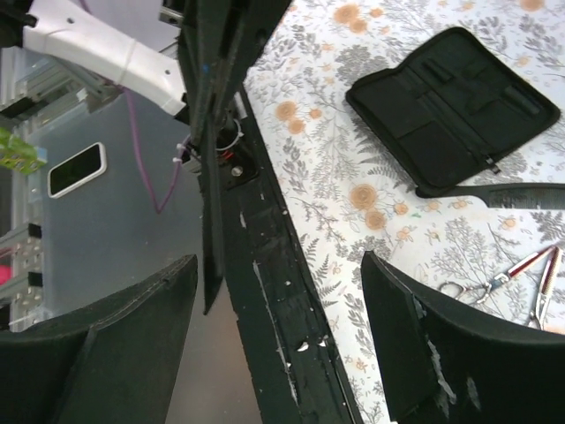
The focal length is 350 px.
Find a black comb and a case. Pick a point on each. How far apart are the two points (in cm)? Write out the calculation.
Black comb: pixel (518, 194), depth ≈ 45.0 cm
Case: pixel (450, 110), depth ≈ 50.6 cm
Offset across the image ≈ 14.1 cm
Depth offset = 50.6 - 45.0 = 5.6 cm
Straight-line distance = √(offset across the image² + depth offset²) = √(14.1² + 5.6²) = 15.2 cm
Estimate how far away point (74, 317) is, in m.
0.080
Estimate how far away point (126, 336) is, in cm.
8.1
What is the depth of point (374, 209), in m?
0.507
